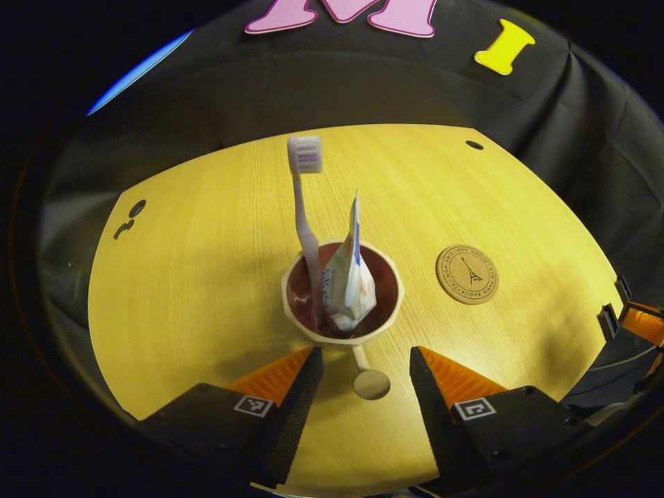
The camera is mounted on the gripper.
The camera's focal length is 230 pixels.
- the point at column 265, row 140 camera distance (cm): 42.7
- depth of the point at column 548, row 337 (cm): 16.8
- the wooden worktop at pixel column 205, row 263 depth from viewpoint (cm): 26.3
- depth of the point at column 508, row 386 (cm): 14.6
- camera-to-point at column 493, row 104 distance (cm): 37.3
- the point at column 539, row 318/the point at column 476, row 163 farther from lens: point at column 476, row 163
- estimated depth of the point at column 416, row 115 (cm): 43.5
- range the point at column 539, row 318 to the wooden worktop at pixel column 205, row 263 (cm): 46.0
